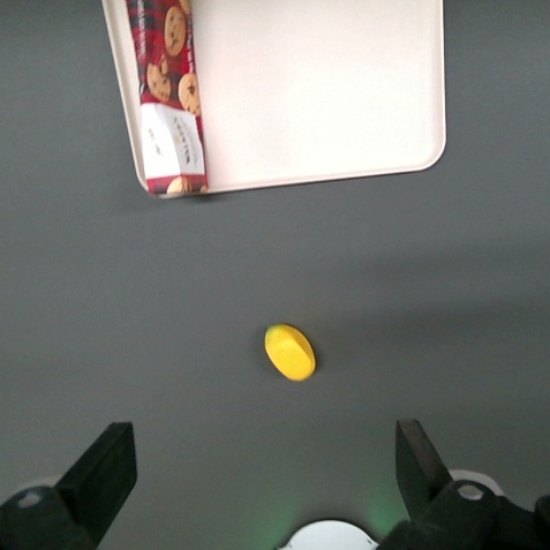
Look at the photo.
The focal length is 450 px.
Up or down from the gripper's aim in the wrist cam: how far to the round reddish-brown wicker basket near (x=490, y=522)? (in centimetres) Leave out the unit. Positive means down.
not in frame

